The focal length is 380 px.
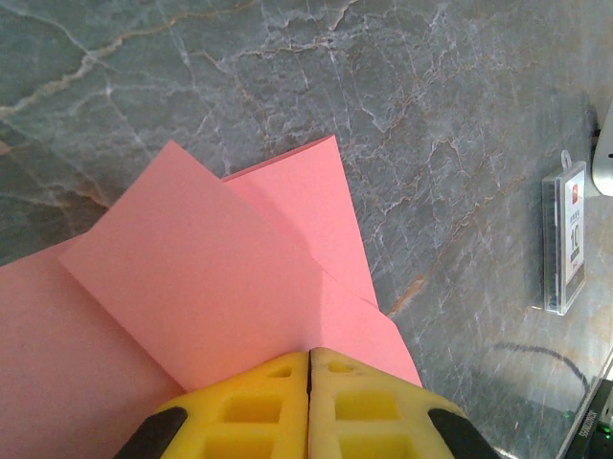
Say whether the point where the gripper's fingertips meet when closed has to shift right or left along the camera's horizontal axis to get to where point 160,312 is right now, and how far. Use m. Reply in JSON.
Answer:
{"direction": "left", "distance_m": 0.027}

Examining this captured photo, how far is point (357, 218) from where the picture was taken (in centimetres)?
11.0

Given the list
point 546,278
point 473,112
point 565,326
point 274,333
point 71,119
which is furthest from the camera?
point 565,326

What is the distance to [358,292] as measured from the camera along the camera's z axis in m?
0.111

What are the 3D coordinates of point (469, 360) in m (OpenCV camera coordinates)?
(0.076, 0.059, 0.170)

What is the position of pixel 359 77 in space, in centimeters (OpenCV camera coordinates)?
(1.6, -4.3, 10.7)

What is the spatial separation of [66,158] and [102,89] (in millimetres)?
13

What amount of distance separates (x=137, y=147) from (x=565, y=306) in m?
0.268

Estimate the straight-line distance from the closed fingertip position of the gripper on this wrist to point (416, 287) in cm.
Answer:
5.8

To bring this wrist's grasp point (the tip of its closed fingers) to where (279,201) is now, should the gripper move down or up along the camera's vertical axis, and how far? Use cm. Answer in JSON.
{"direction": "up", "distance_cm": 4.2}

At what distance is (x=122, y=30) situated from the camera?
0.064 metres

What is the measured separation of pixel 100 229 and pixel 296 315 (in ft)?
0.151

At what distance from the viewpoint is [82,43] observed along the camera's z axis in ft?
0.199

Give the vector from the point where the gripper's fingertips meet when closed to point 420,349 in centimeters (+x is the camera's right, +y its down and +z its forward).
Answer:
(4.2, 0.9, 4.5)

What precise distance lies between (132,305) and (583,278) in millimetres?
306

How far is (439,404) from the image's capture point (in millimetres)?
64

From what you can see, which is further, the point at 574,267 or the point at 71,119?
the point at 574,267

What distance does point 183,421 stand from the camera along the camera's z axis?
6.1 cm

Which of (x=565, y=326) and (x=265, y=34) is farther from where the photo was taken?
(x=565, y=326)

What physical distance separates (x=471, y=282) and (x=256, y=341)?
0.121 meters

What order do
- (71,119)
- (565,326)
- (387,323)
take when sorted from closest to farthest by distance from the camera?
(71,119), (387,323), (565,326)

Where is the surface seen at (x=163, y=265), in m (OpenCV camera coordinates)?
(-0.025, 0.006, 0.067)

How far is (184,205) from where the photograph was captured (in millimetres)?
69

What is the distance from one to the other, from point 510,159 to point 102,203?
188mm

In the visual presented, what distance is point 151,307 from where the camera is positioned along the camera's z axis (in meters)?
0.066

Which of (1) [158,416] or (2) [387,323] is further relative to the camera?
(2) [387,323]

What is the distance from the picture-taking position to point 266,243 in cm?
8.1
